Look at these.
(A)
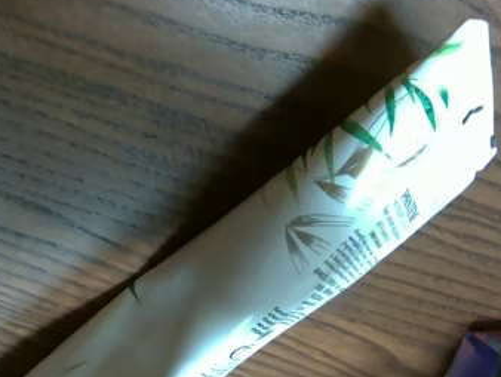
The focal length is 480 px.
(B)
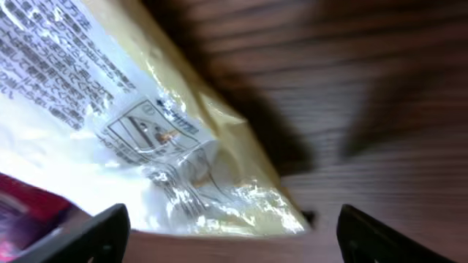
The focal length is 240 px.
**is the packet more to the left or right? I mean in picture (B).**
left

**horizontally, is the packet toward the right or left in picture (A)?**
right

